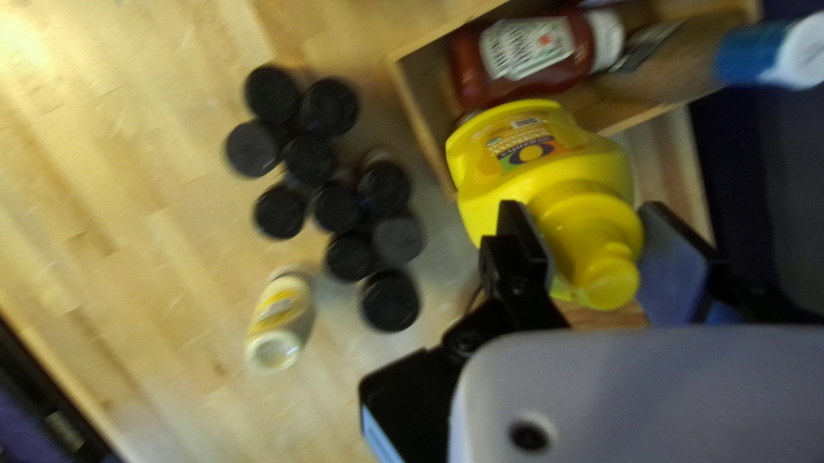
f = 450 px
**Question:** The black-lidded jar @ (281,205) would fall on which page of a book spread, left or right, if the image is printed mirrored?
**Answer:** right

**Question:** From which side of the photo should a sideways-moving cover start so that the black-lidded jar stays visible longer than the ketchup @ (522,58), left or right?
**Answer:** right

